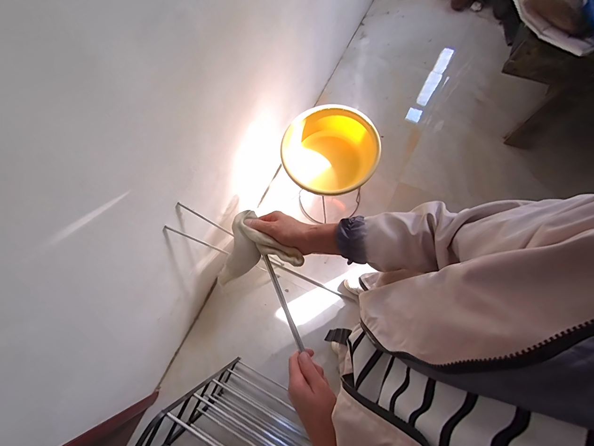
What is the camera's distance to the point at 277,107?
1.285 m

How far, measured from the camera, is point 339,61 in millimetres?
1746

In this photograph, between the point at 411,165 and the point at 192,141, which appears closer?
the point at 192,141

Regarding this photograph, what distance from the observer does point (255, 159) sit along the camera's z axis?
57.66 inches

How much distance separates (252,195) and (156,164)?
0.735 metres

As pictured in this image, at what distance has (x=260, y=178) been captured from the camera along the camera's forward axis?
5.023 ft

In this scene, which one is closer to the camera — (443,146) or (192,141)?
(192,141)

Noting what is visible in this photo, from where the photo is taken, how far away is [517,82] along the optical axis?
1.442 m

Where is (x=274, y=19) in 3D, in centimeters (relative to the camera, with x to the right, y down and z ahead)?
(-8.4, -74.3, 97.9)

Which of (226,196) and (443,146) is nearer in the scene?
(226,196)

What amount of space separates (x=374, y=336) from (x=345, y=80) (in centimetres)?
177.3

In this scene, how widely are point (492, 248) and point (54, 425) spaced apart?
1.287 m

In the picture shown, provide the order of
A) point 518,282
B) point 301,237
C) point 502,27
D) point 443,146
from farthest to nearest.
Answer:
point 502,27, point 443,146, point 301,237, point 518,282

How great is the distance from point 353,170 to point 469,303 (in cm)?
97.4

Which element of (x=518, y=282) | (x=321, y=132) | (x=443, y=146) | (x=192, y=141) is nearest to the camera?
(x=518, y=282)

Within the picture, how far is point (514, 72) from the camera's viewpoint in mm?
1314

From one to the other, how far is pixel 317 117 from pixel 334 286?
83.4cm

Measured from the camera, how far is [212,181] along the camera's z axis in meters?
1.040

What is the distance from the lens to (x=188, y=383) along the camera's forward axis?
132.6 centimetres

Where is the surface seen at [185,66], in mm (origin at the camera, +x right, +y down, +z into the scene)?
(-326, -457, 784)

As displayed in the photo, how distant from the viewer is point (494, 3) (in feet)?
5.918

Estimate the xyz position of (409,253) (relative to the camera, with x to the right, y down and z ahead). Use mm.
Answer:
(167, 46, 396)

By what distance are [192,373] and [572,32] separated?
2298 millimetres
